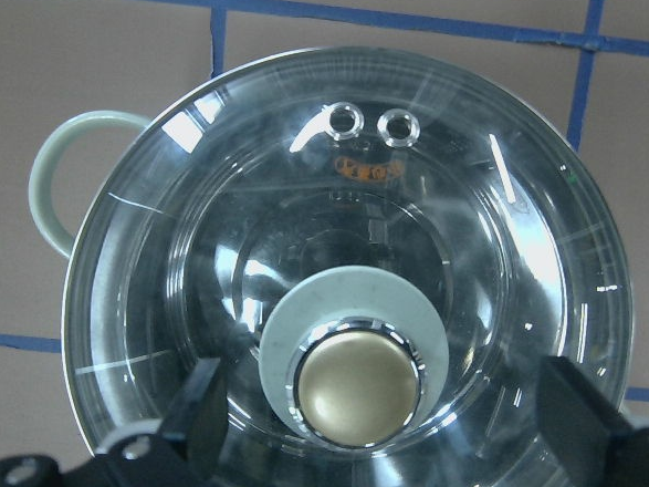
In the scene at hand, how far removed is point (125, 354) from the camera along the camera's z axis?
0.20 meters

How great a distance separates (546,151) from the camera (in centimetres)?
18.4

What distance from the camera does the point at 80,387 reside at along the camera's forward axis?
0.19 meters

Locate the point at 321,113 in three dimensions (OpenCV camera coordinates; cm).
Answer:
(-0.1, -4.9, 19.2)

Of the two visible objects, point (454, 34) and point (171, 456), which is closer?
point (171, 456)

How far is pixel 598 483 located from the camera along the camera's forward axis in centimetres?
10.4

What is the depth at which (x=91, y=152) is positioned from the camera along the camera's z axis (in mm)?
322

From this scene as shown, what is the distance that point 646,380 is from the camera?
0.33 m

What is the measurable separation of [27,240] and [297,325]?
247 millimetres

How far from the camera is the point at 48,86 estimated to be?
1.048 ft

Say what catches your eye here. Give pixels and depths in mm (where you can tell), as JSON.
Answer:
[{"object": "gold knob", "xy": [356, 385], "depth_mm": 147}, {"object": "glass lid", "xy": [500, 238]}]

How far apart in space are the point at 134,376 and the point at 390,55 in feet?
0.50

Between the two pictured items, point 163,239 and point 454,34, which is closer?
point 163,239

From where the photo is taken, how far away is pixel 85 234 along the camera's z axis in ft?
0.61

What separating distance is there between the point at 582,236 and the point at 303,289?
0.11 metres

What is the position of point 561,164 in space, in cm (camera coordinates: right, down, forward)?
(8.6, -2.9, 18.3)

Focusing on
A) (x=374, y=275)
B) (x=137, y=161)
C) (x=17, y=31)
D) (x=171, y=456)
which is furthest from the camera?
(x=17, y=31)
